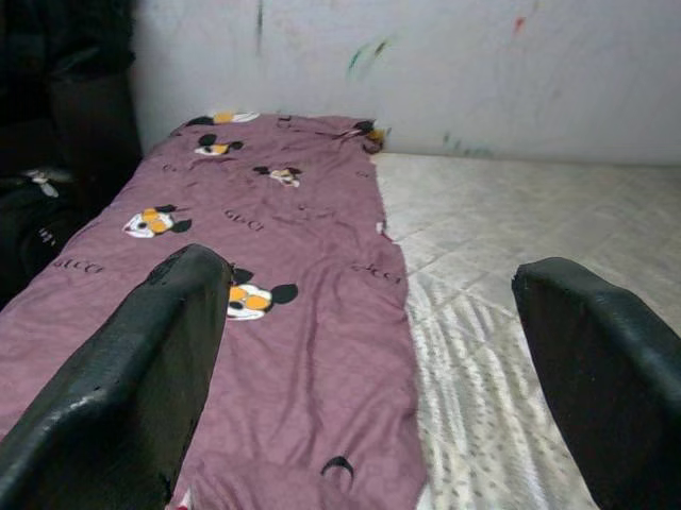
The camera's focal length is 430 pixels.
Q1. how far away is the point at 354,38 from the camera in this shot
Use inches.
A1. About 48 in

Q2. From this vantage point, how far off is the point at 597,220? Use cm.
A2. About 103 cm

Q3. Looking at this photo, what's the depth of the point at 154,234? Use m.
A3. About 0.84 m

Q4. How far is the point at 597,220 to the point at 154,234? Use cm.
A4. About 99 cm

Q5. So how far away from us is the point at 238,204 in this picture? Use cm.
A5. About 94 cm

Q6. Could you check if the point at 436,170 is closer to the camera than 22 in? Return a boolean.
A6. False

